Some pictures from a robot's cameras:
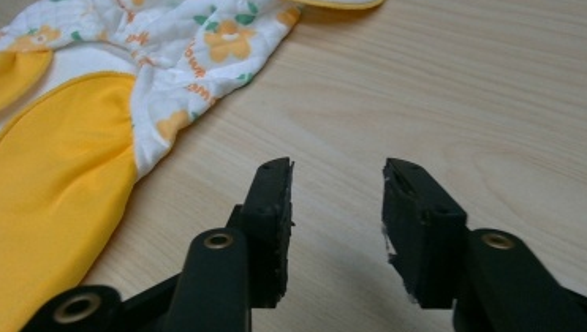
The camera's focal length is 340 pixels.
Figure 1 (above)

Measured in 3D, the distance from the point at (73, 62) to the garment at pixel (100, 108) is 2.5 inches.
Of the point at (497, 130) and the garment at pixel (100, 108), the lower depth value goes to the point at (497, 130).
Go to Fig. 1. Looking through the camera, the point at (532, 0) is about 8.1 inches away.
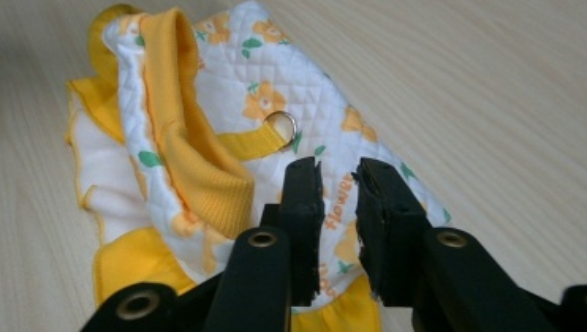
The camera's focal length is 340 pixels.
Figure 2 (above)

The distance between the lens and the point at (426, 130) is 9.0 inches.
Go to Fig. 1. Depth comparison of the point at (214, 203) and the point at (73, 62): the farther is the point at (73, 62).
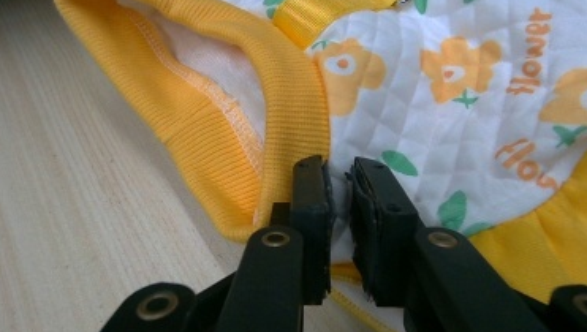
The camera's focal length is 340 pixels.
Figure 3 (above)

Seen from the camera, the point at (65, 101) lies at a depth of 6.6 inches.
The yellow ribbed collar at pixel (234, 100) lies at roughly 4.7 inches from the camera.
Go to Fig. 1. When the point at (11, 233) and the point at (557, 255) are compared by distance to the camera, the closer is the point at (557, 255).
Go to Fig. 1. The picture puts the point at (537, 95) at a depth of 6.5 inches.
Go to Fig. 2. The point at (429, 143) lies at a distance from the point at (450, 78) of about 2.4 inches.
